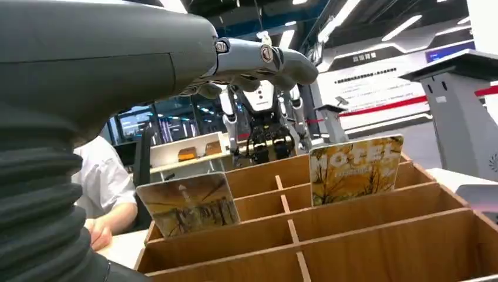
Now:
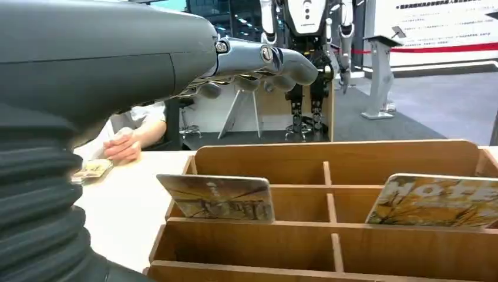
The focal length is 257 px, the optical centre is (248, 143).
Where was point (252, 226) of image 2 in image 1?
[222, 230]
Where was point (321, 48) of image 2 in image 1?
[278, 121]
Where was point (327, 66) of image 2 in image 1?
[287, 136]
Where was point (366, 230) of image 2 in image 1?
[313, 210]
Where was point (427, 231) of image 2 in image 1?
[356, 201]
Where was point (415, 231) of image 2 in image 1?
[348, 203]
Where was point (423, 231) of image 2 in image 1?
[354, 201]
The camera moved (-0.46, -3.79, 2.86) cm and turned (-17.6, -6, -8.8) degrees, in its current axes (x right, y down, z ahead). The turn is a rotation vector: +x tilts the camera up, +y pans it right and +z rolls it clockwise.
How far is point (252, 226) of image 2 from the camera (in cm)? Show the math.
Same point in image 1: (222, 230)
Lens distortion: small
Without the rotation = (222, 230) rotated by (17.6, 6, 8.8) degrees = (243, 145)
Parallax in y = 145 - 226 = -81 px
Pixels from centre = 145 - 143 = 2 px
Depth = (focal length * move down - pixels from centre * move ahead) / parallax = (257 * (-3.79) - 2 * 2.86) / (-81) = (-974.03 - 5.72) / (-81) = -979.75 / (-81) = 12.1 cm
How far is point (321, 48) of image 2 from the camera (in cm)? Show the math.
Same point in image 1: (278, 121)
Lens distortion: small
Without the rotation = (278, 121) rotated by (17.6, 6, 8.8) degrees = (319, 43)
Parallax in y = 43 - 48 = -5 px, too small to triangulate
Depth ≈ 163.6 cm
